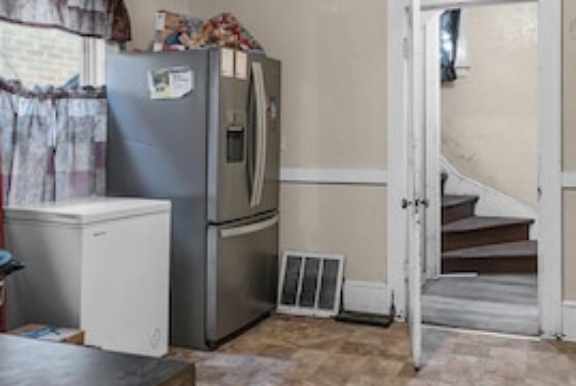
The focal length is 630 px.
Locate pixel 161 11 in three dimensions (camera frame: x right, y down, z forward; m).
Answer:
(-0.84, -1.22, 4.17)

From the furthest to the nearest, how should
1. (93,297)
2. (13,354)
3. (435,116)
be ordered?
(435,116) > (93,297) > (13,354)

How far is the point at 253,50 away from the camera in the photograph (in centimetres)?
399

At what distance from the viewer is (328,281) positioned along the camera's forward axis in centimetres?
423

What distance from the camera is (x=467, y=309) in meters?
4.35

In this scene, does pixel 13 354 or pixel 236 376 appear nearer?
pixel 13 354

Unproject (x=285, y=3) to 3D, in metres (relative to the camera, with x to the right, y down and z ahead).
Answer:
(-0.01, -1.31, 4.24)

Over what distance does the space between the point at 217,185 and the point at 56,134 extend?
2.97 feet

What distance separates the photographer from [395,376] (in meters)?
3.22

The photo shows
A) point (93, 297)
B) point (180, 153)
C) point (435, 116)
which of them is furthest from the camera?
point (435, 116)

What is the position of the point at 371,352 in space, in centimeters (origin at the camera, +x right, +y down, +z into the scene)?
(46, 85, 355)

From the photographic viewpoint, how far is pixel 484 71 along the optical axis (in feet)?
19.4

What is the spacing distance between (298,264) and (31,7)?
89.4 inches

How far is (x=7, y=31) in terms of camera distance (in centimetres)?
323

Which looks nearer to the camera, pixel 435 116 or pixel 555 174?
pixel 555 174

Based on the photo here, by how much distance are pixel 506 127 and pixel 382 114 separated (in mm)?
2391

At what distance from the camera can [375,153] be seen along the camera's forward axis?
13.4ft

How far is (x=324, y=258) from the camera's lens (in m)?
4.27

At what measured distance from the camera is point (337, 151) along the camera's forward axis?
4.21 metres

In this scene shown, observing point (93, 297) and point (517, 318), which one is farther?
point (517, 318)

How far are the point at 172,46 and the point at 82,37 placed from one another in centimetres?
52

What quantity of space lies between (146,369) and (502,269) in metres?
4.83

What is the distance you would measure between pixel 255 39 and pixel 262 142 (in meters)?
0.83
